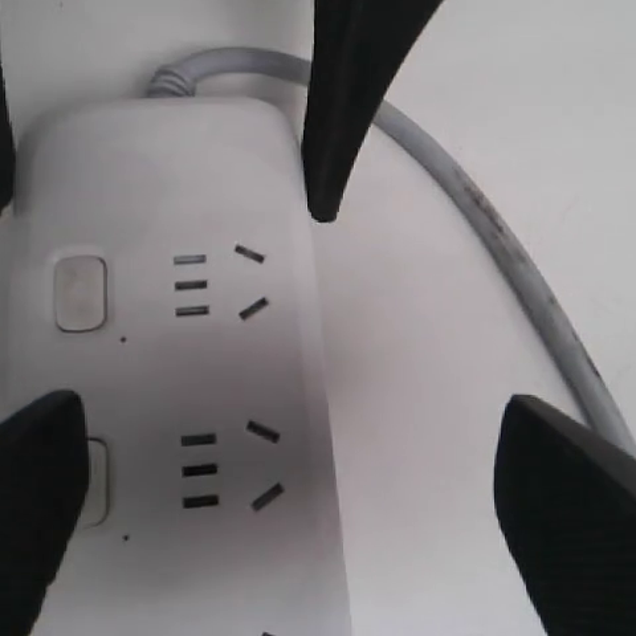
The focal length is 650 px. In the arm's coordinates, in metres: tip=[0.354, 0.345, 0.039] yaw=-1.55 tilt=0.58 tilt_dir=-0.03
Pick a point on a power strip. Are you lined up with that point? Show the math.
Power strip: pixel (163, 304)
Going straight down, the gripper lands at: (284, 468)
Offset right in the picture ≈ -0.029 m
Offset up in the picture ≈ 0.039 m
Picture right, in the arm's axes = (cos(yaw), sin(yaw)) = (cos(-1.55), sin(-1.55)) = (0.021, -1.000)
Picture up, in the arm's axes = (-sin(yaw), cos(yaw)) = (1.000, 0.021)
Move = offset right × picture right + offset up × picture up = -0.029 × (0.021, -1.000) + 0.039 × (1.000, 0.021) = (0.038, 0.030) m
New position = tip + move = (0.354, 0.345) + (0.038, 0.030) = (0.392, 0.375) m
Length of the move = √(0.038² + 0.030²) = 0.048 m
Lined up (within 0.02 m)? 0.048 ≥ 0.02, so no
